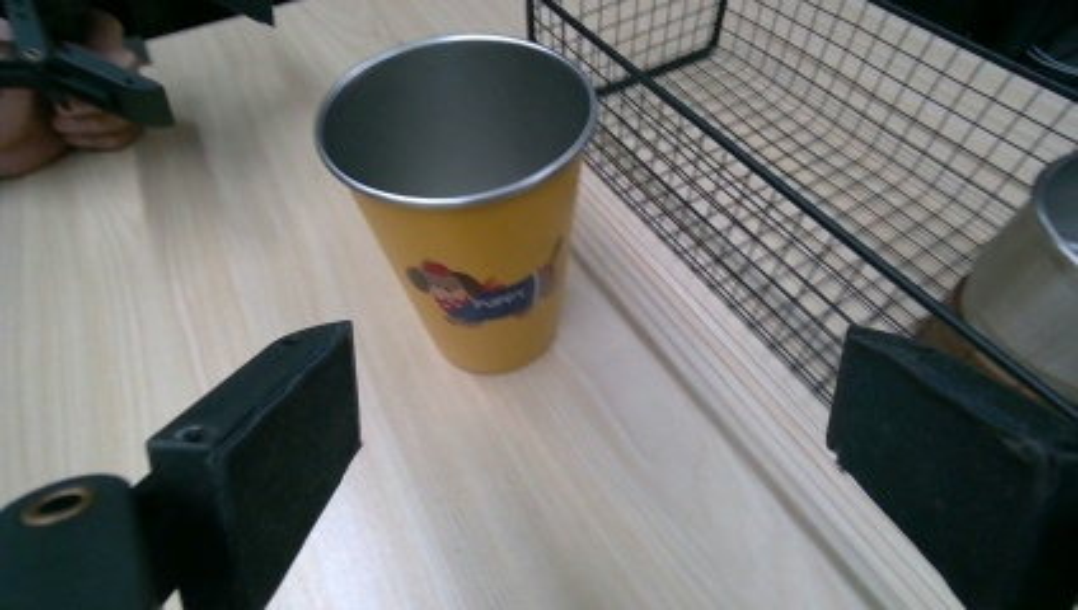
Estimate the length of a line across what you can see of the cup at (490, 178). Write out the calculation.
Real size ≈ 10.4 cm
Endpoints: (409, 45), (561, 295)
Size in the image = √((561 − 409)² + (295 − 45)²) = 293 px
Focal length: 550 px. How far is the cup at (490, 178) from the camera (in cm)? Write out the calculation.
Distance from the camera = focal length × real size ÷ size in the image = 550 × 10.4 ÷ 293 = 19.5 cm
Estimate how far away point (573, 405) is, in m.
0.231
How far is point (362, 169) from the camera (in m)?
0.190
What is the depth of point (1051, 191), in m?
0.173
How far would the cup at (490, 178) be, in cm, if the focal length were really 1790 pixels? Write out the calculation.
Distance from the camera = focal length × real size ÷ size in the image = 1790 × 10.4 ÷ 293 = 63.5 cm
